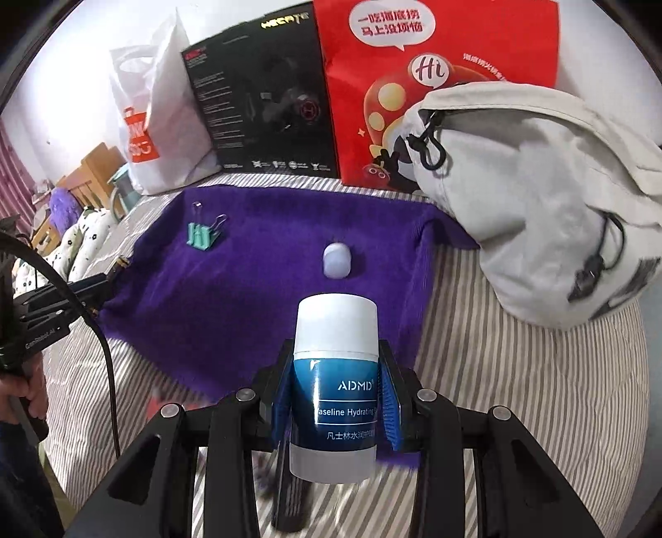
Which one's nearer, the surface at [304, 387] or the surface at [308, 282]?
The surface at [304, 387] is nearer the lens.
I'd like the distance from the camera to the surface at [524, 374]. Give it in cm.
Around 15.6 cm.
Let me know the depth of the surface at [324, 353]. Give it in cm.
It's roughly 9.1 cm from the lens.
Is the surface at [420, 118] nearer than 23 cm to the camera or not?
Yes
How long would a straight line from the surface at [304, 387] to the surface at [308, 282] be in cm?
Straight line: 14.3 cm.
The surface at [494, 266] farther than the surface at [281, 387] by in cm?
It's 9.9 cm farther away.
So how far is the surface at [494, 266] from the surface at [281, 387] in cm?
The distance is about 18.5 cm.
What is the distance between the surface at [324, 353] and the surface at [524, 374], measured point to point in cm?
roughly 17.8 cm
